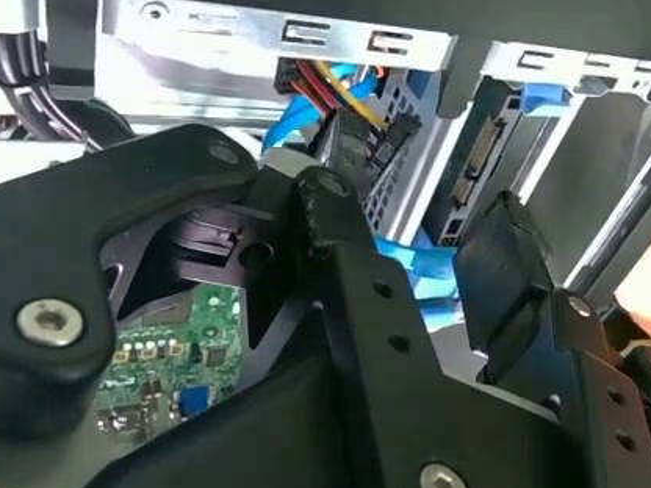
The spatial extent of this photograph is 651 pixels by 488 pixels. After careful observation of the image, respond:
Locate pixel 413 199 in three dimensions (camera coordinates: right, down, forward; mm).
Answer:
(34, -17, 235)

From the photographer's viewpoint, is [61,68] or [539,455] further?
[61,68]

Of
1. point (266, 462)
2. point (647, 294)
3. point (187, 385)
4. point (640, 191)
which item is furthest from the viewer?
point (647, 294)

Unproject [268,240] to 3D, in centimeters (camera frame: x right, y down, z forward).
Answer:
(-1.0, -0.1, 11.7)

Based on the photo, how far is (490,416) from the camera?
86mm

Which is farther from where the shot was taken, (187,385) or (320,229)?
(187,385)

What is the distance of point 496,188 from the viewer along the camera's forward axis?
22.9 cm

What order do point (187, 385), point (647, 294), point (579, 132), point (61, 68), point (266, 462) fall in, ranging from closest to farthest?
point (266, 462)
point (61, 68)
point (579, 132)
point (187, 385)
point (647, 294)

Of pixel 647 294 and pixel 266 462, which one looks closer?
pixel 266 462

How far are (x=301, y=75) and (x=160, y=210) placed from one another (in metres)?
0.103

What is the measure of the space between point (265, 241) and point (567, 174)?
0.209 metres

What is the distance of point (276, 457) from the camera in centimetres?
7.0

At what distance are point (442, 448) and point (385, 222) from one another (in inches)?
7.48

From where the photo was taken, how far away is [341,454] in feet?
0.240

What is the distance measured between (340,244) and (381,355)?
0.080ft

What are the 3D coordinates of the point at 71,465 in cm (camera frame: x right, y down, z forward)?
(-2.6, 2.3, 6.7)

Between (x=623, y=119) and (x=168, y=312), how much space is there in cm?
30.7

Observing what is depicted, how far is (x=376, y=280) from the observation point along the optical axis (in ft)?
0.307

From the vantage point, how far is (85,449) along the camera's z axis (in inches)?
2.70

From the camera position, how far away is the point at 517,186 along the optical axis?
0.233m

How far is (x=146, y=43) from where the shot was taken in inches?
5.24

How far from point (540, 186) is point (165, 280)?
0.792ft

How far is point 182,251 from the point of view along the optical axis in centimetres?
11.2
